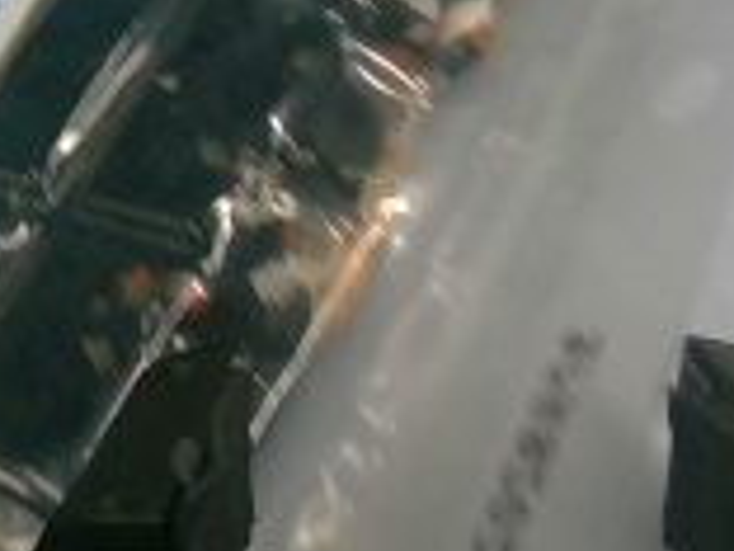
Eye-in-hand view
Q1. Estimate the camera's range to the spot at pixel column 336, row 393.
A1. 134 mm

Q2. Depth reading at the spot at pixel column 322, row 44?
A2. 138 mm

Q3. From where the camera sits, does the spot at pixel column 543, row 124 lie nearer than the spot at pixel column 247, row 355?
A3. no

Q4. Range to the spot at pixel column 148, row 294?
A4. 124 mm

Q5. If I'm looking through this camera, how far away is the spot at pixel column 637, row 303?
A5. 130 mm

